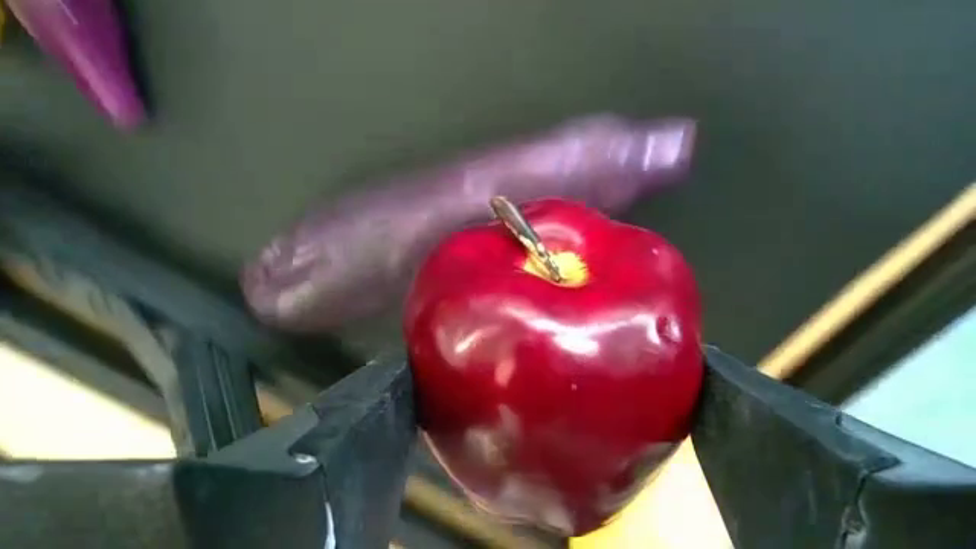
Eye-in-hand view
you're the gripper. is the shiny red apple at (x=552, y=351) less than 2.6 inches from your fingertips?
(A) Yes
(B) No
A
